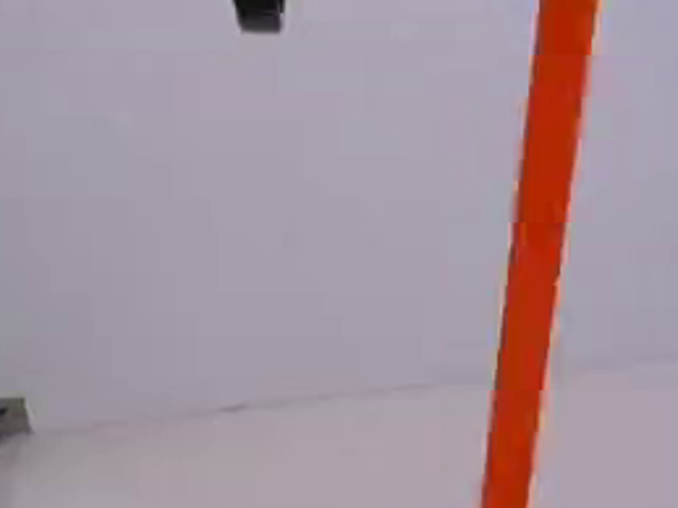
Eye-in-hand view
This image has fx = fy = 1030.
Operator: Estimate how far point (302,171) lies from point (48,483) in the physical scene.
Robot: Roughly 331 millimetres.
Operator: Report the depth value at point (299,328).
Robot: I'd estimate 887 millimetres.
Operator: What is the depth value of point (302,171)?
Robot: The camera is 831 millimetres from point (302,171).
